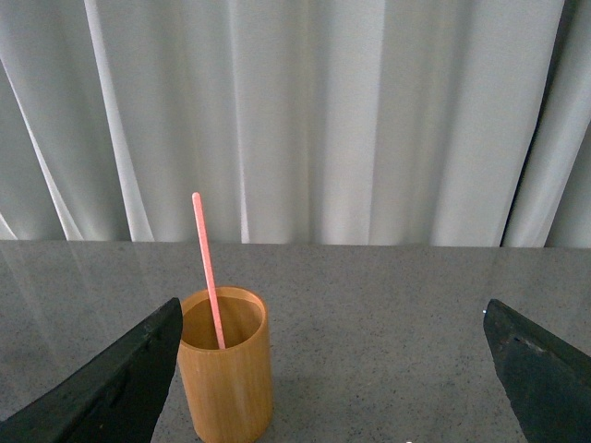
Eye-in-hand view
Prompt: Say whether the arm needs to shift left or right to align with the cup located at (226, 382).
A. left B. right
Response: A. left

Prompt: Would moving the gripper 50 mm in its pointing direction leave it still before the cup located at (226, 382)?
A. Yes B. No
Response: A. Yes

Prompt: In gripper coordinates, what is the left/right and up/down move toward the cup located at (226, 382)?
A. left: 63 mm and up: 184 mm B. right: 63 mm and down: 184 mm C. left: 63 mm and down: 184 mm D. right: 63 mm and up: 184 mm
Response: C. left: 63 mm and down: 184 mm

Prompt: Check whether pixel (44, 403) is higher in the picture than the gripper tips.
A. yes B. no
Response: B. no

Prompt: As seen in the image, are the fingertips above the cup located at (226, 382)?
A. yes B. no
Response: A. yes

